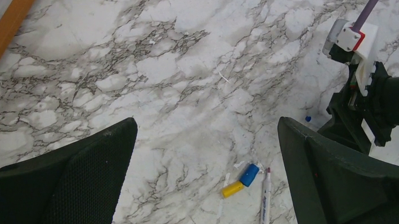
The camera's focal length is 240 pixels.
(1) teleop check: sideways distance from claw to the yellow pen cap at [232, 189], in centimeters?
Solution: From here, 2.7 cm to the right.
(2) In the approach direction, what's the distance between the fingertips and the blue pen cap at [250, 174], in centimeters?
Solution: 5.0 cm along the approach axis.
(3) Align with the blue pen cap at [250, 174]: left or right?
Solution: Right!
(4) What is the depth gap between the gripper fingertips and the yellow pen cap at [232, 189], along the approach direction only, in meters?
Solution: Roughly 0.033 m.
